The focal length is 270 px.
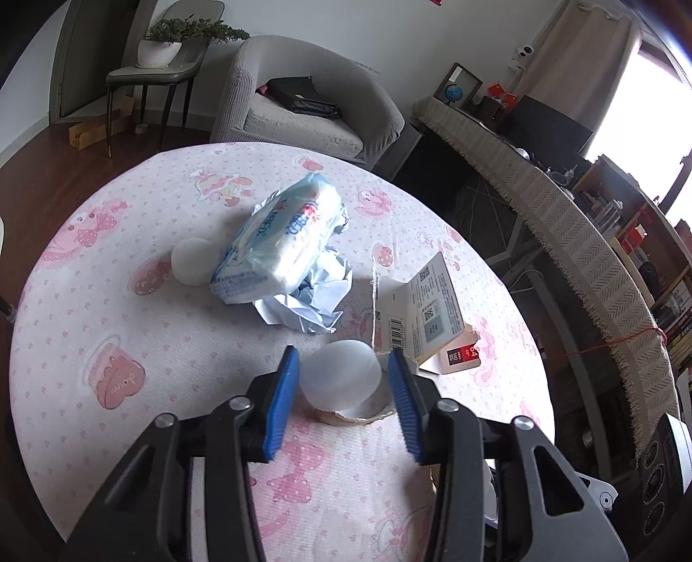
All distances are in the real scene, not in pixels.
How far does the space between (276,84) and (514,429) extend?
1.337m

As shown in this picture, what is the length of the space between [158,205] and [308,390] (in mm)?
167

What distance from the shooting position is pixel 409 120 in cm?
138.9

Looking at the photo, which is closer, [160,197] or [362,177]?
[160,197]

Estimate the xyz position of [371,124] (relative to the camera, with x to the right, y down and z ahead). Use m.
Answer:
(0.113, -0.669, 0.945)

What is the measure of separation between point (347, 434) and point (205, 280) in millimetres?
116

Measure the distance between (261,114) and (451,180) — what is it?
1183 mm

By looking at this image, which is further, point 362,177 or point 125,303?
point 362,177

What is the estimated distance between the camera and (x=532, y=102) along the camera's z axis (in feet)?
3.271

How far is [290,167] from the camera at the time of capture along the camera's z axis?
265 mm

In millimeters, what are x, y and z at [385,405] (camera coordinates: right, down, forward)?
(22, 62, 128)

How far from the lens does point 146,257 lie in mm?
129

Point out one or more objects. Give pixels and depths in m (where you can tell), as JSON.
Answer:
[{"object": "round white lid", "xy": [341, 376], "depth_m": 0.119}, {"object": "wipes pack", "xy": [281, 246], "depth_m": 0.091}, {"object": "cardboard tape ring", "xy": [358, 413]}, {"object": "potted plant", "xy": [164, 47]}, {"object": "round table", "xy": [108, 346]}, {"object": "long sideboard", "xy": [562, 225], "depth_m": 0.597}]

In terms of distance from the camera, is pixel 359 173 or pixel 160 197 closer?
pixel 160 197

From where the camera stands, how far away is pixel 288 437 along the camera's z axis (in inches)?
4.37

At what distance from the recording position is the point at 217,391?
0.110 metres

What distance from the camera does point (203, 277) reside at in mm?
137

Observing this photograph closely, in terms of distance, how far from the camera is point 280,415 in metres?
0.081
